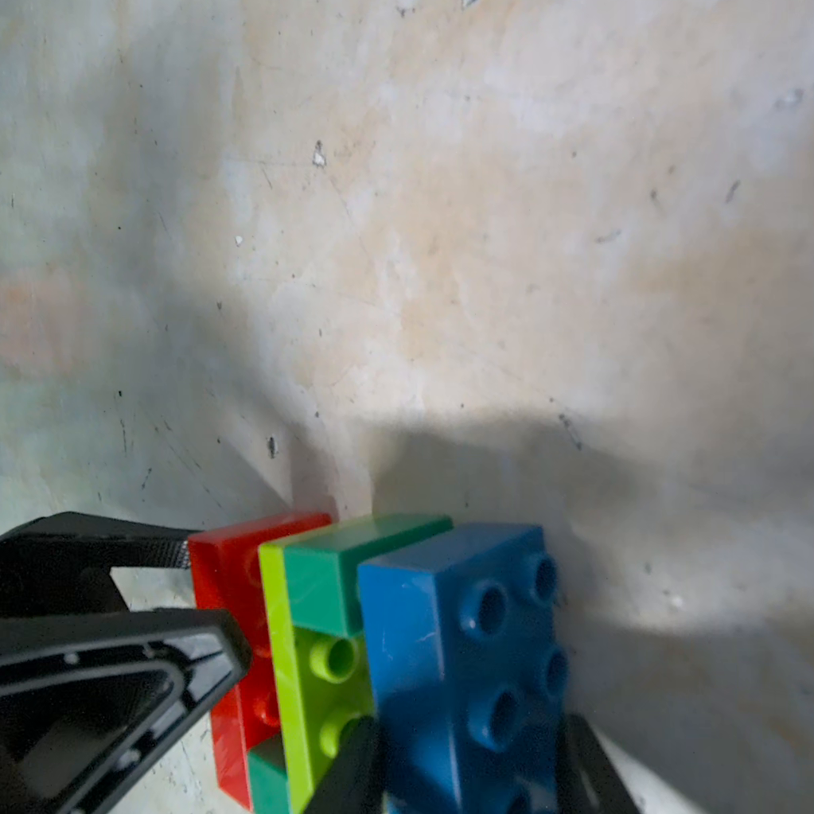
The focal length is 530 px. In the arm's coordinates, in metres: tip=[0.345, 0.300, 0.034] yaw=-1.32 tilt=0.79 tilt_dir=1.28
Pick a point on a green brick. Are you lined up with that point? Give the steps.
Green brick: pixel (322, 557)
Where the gripper would land if lowered straight down: (458, 744)
Error right in the picture ≈ -0.021 m
Error up in the picture ≈ 0.030 m
Picture right, in the arm's axes = (cos(yaw), sin(yaw)) = (cos(-1.32), sin(-1.32)) = (0.248, -0.969)
Picture up, in the arm's axes = (-sin(yaw), cos(yaw)) = (0.969, 0.248)
Move = error right × picture right + error up × picture up = -0.021 × (0.248, -0.969) + 0.030 × (0.969, 0.248) = (0.024, 0.028) m
Goal = tip + move = (0.345, 0.300) + (0.024, 0.028) = (0.369, 0.328) m
Length of the move = √(0.024² + 0.028²) = 0.037 m
Lined up (within 0.02 m)? 0.037 ≥ 0.02, so no
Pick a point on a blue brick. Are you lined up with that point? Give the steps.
Blue brick: pixel (465, 656)
Where the gripper would land if lowered straight down: (458, 744)
Error right in the picture ≈ 0.008 m
Error up in the picture ≈ 0.021 m
Picture right, in the arm's axes = (cos(yaw), sin(yaw)) = (cos(-1.32), sin(-1.32)) = (0.248, -0.969)
Picture up, in the arm's axes = (-sin(yaw), cos(yaw)) = (0.969, 0.248)
Move = error right × picture right + error up × picture up = 0.008 × (0.248, -0.969) + 0.021 × (0.969, 0.248) = (0.022, -0.003) m
Goal = tip + move = (0.345, 0.300) + (0.022, -0.003) = (0.367, 0.297) m
Length of the move = √(0.022² + (-0.003)²) = 0.022 m
Lined up (within 0.02 m)? 0.022 ≥ 0.02, so no
